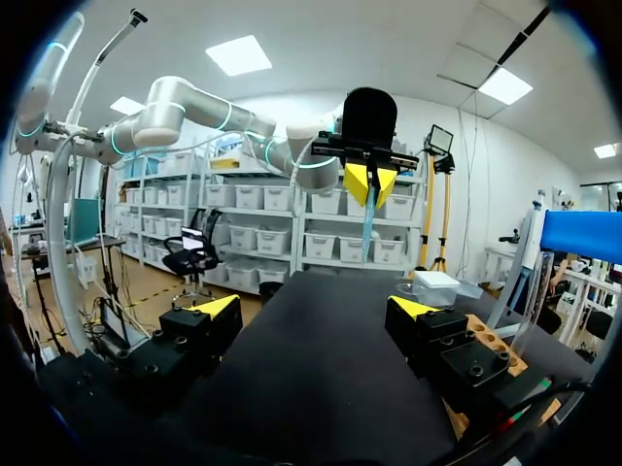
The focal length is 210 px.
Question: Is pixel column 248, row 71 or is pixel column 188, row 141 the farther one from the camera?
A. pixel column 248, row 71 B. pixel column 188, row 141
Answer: B.

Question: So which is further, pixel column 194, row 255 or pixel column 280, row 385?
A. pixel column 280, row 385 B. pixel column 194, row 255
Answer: B.

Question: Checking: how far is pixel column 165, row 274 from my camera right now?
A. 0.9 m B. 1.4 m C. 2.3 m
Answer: C.

